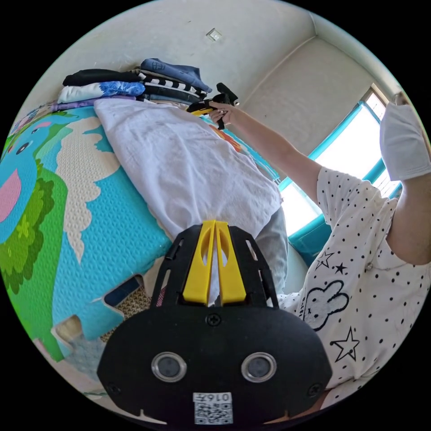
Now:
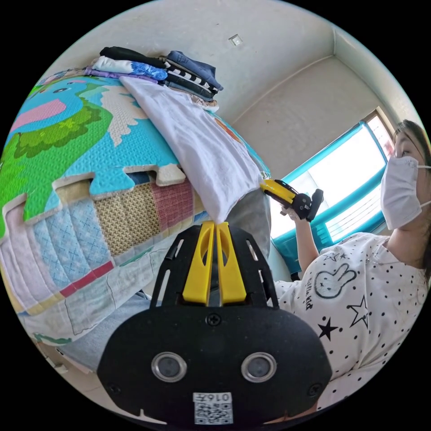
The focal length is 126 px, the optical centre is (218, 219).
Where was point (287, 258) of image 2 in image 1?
[304, 254]
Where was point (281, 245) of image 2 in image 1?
[297, 242]
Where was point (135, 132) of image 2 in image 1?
[97, 215]
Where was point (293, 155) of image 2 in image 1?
[297, 147]
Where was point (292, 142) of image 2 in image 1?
[294, 134]
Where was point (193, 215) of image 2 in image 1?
hidden
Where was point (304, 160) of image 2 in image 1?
[309, 151]
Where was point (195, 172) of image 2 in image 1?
hidden
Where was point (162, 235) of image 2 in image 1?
hidden
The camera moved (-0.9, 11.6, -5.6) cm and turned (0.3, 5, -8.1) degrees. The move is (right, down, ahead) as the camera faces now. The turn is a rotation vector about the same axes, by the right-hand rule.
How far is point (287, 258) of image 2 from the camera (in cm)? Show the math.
Match in image 1: (304, 254)
Lens distortion: too large to triangulate
Depth ≈ 210.8 cm
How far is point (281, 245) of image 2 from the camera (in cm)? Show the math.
Match in image 1: (297, 242)
Lens distortion: too large to triangulate
Depth ≈ 209.9 cm
